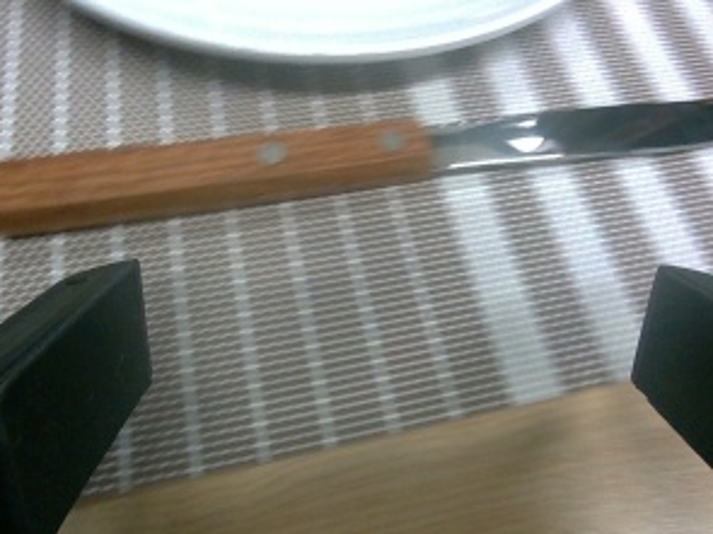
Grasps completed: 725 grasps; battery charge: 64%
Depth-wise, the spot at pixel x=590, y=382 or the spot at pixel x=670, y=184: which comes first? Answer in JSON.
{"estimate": "spot at pixel x=590, y=382"}
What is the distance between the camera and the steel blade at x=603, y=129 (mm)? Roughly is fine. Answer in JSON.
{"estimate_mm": 135}
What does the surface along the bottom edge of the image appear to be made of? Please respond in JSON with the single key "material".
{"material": "wood"}
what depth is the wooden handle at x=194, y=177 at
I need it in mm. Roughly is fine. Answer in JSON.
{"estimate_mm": 112}
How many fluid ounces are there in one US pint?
One US pint contains 16 US fluid ounces.
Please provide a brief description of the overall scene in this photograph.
A knife with a brown wooden handle and a shiny metal blade lies on a striped, woven placemat, just below the edge of a white plate. The placemat rests on a light brown wooden surface. Two dark gripper fingers are visible at the left and right sides of the image.
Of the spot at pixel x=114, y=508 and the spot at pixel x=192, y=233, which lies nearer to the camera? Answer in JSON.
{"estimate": "spot at pixel x=114, y=508"}
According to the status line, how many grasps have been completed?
725 grasps
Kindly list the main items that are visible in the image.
Knife, white plate, striped placemat, wooden surface, gripper fingers
